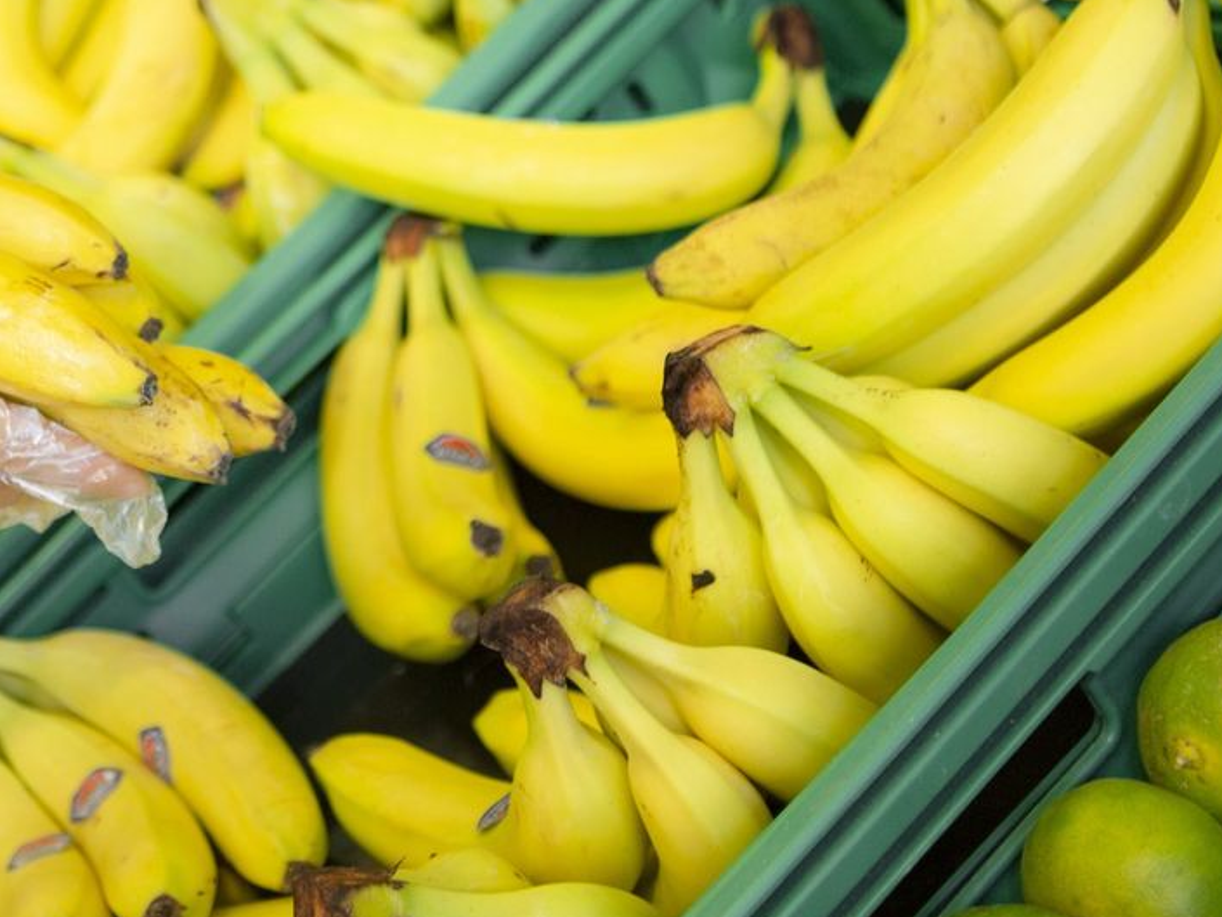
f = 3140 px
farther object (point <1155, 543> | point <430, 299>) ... Point <430, 299>.
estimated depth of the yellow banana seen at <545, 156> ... 1.126 metres.
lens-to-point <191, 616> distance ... 1.142 metres.
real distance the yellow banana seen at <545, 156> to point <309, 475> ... 0.148 metres.
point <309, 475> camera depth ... 1.155 metres.
